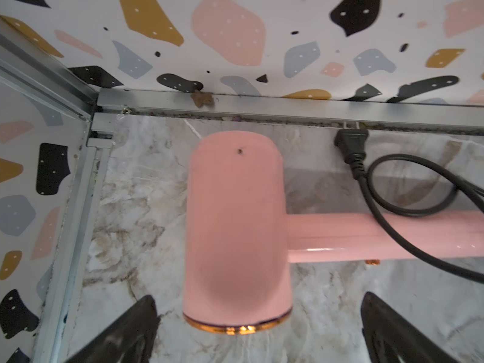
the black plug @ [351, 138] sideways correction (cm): 8.4 to the right
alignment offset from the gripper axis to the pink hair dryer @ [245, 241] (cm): 0.9 to the left, 0.1 up
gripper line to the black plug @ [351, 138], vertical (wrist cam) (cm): 4.3 up
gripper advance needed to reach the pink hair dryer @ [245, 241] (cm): 4.0
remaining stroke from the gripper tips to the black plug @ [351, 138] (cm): 12.1
